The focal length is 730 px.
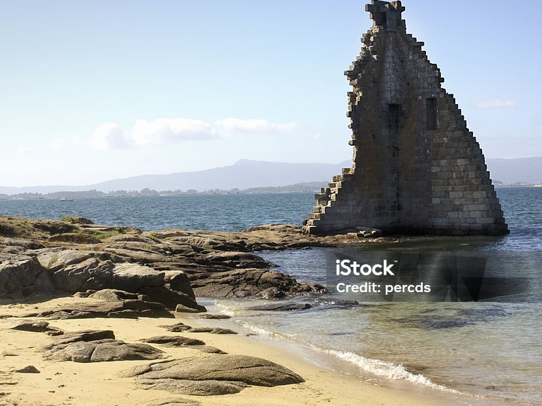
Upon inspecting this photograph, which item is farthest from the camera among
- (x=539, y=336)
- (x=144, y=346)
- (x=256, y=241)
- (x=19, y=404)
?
(x=256, y=241)

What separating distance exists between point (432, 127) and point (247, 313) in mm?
17610

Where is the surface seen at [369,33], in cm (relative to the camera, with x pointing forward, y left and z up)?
(3037, -408, 706)

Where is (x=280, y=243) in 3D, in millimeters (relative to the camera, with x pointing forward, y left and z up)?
(27899, -361, -1558)

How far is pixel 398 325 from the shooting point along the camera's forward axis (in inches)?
514

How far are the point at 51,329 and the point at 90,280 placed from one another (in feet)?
12.3

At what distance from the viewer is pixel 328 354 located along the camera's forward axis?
10849 mm

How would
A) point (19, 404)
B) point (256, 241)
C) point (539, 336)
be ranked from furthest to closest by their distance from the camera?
1. point (256, 241)
2. point (539, 336)
3. point (19, 404)

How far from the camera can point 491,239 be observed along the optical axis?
92.3 feet

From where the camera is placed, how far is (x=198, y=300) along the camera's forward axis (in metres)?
16.5

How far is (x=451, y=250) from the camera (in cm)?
2521

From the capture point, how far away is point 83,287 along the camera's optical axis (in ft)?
46.7

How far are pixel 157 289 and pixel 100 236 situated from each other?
369 inches

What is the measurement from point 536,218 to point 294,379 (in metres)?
42.4

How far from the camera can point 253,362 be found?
8.79m

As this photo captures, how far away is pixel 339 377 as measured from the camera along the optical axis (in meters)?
9.36

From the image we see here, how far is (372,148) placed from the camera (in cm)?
3021

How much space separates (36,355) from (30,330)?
1.64 m

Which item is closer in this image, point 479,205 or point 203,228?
point 479,205

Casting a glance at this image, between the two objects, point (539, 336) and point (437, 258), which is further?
point (437, 258)

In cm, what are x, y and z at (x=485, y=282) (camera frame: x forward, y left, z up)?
(1851, -543, -200)

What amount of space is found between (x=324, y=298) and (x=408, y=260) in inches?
306

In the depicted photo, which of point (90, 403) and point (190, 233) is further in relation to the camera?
point (190, 233)
